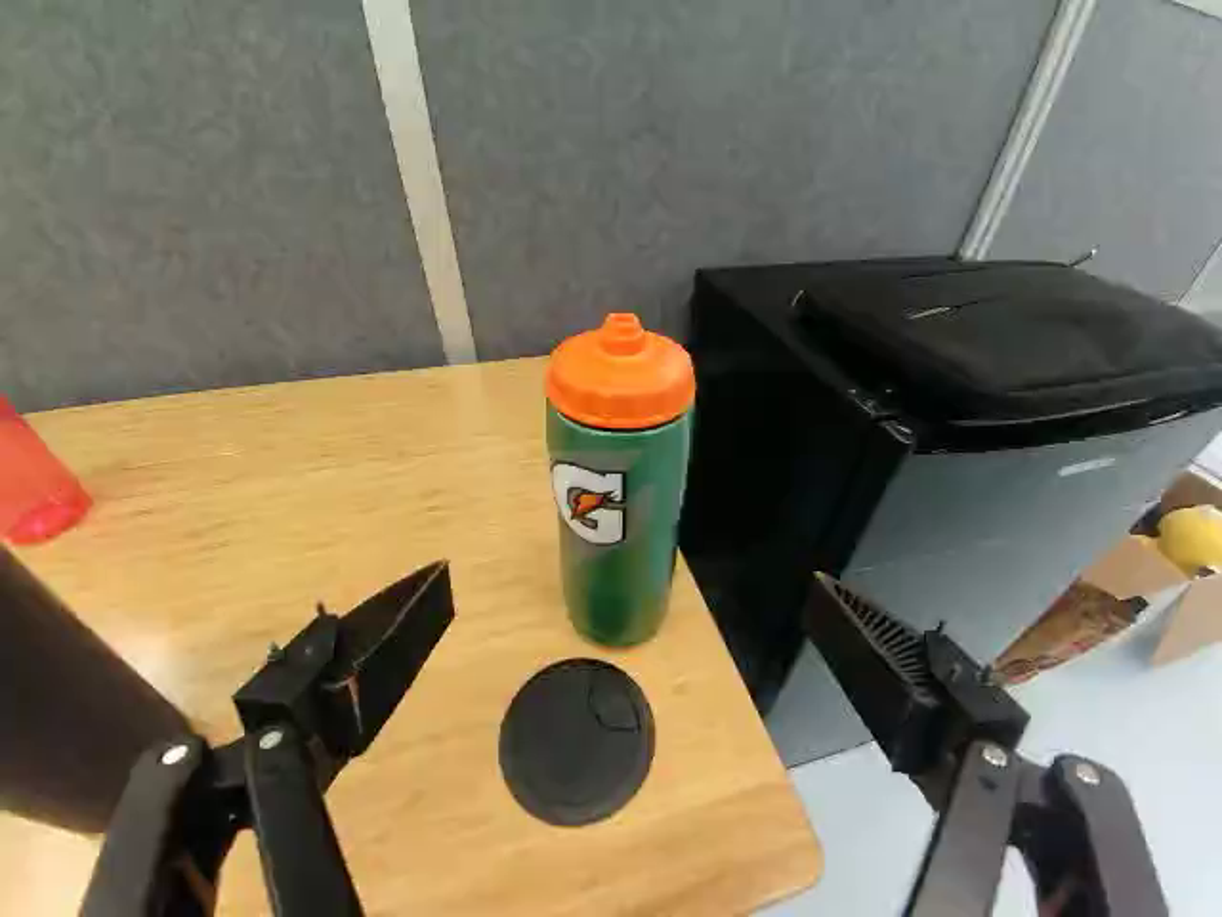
[request] I'm curious how wide the green bottle is. In centimeters, please. Answer in JSON.
[reply] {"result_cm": 6.3}
[request] I'm curious how wide the black disc is. In centimeters, please. Answer in JSON.
[reply] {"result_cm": 8.6}
[request] Distance from camera: which is greater, the green bottle or the black disc? Answer in JSON.
[reply] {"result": "black disc"}
[request] what's the real distance the black disc located at 579,721 to the green bottle located at 621,381
In centimeters, please. Answer in JSON.
[reply] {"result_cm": 19.9}
